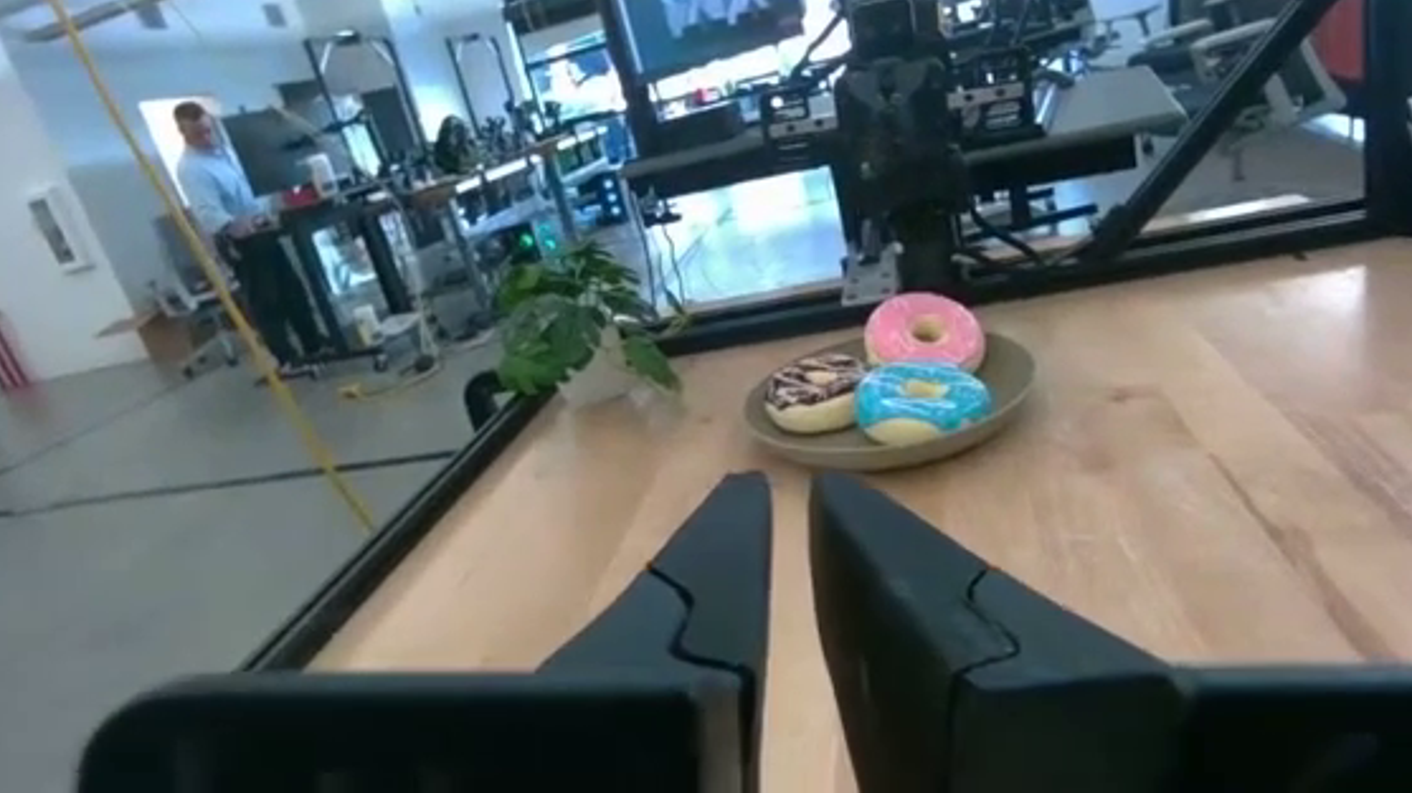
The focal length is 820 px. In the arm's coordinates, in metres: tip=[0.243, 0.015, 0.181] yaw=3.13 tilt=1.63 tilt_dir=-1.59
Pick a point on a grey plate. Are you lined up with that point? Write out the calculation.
Grey plate: pixel (840, 449)
Spot straight below the gripper: below the image
Offset right in the image ≈ 0.033 m
Offset up in the image ≈ 0.354 m
Image right, in the arm's axes = (cos(yaw), sin(yaw)) = (cos(3.13), sin(3.13)) = (-1.000, 0.012)
Image up, in the arm's axes = (-sin(yaw), cos(yaw)) = (-0.012, -1.000)
Move = offset right × image right + offset up × image up = 0.033 × (-1.000, 0.012) + 0.354 × (-0.012, -1.000) = (-0.037, -0.354) m
Target = tip + move = (0.243, 0.015) + (-0.037, -0.354) = (0.206, -0.339) m
Distance to move = √((-0.037)² + (-0.354)²) = 0.356 m
Lined up (within 0.02 m)? 0.356 ≥ 0.02, so no
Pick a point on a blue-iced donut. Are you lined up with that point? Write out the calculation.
Blue-iced donut: pixel (918, 399)
Spot straight below the gripper: below the image
Offset right in the image ≈ 0.088 m
Offset up in the image ≈ 0.376 m
Image right, in the arm's axes = (cos(yaw), sin(yaw)) = (cos(3.13), sin(3.13)) = (-1.000, 0.012)
Image up, in the arm's axes = (-sin(yaw), cos(yaw)) = (-0.012, -1.000)
Move = offset right × image right + offset up × image up = 0.088 × (-1.000, 0.012) + 0.376 × (-0.012, -1.000) = (-0.093, -0.375) m
Target = tip + move = (0.243, 0.015) + (-0.093, -0.375) = (0.150, -0.360) m
Distance to move = √((-0.093)² + (-0.375)²) = 0.386 m
Lined up (within 0.02 m)? 0.386 ≥ 0.02, so no
